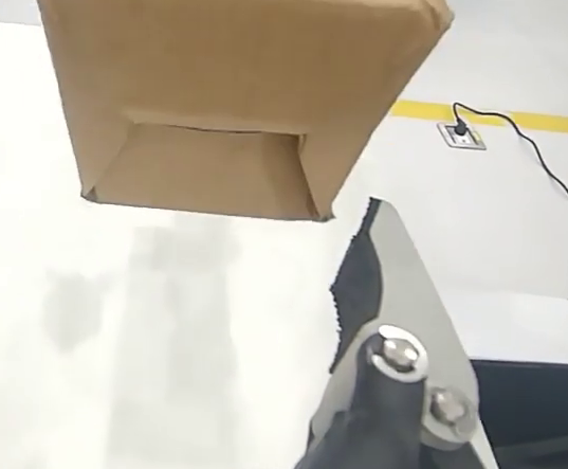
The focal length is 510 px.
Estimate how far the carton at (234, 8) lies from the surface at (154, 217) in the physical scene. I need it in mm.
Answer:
371
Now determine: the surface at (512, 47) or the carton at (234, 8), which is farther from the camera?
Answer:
surface at (512, 47)
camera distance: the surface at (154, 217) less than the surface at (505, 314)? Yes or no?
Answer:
yes
